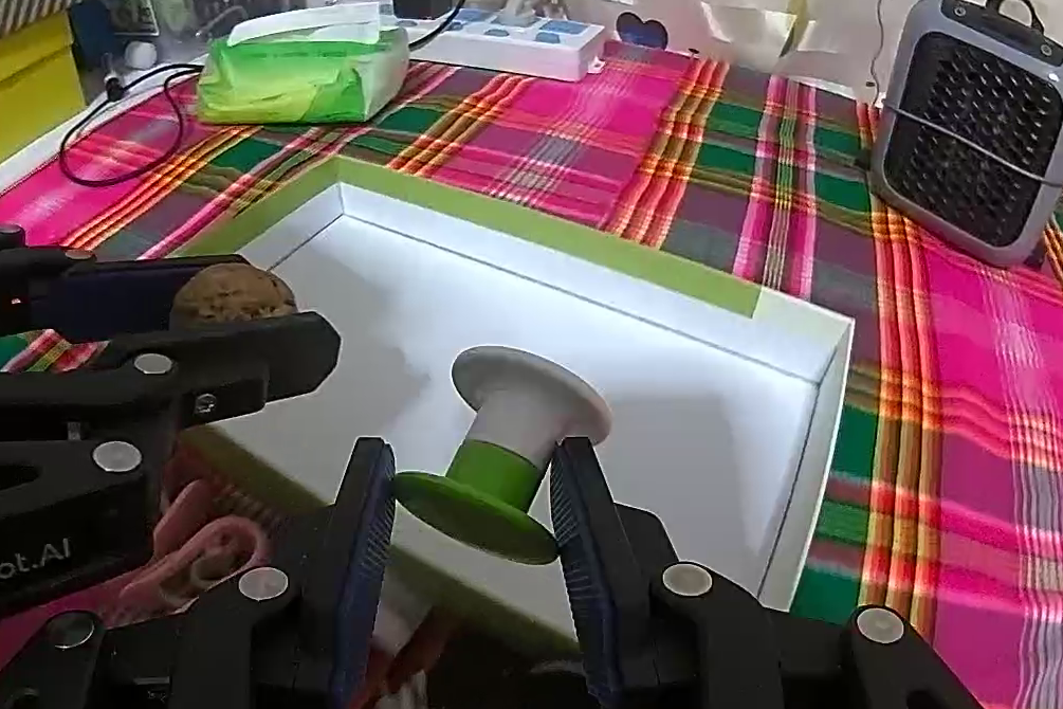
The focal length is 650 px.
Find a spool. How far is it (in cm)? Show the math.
Location: (525, 403)
Opposite edges: (464, 543), (543, 358)
Size in pixels = √((543 - 464)² + (543 - 358)²) = 201 px
Actual size ≈ 3.8 cm
Depth = focal length × actual size / size in pixels = 650 × 3.8 / 201 = 12.3 cm
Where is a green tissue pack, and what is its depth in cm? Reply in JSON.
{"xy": [331, 64], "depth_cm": 39.5}
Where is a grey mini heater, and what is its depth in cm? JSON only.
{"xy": [977, 135], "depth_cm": 25.8}
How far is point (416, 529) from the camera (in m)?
0.191
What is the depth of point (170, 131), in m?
0.420
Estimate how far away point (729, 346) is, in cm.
24.0
